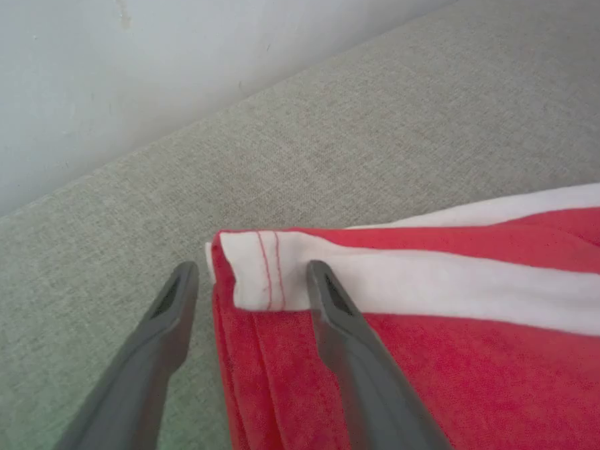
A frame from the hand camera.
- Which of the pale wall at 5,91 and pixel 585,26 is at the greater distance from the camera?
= pixel 585,26
